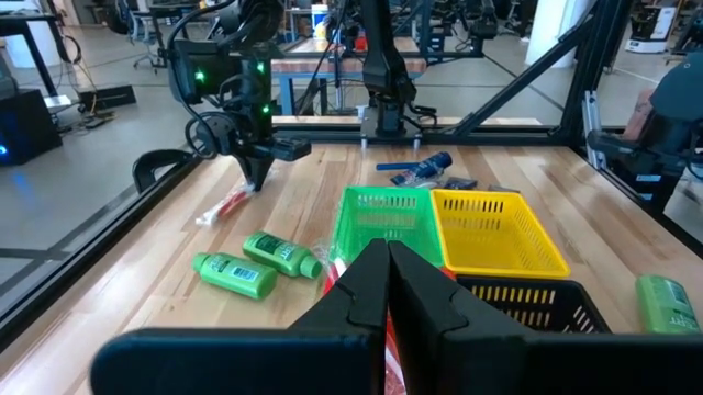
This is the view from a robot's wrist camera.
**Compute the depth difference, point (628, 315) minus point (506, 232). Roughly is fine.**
-11 cm

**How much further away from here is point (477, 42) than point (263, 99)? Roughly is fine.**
109 cm

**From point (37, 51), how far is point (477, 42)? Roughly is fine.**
420 cm

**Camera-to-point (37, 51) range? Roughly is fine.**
348 cm

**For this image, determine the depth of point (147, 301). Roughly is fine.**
38 cm

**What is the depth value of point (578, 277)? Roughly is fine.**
39 cm

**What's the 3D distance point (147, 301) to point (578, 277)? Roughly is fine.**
47 cm

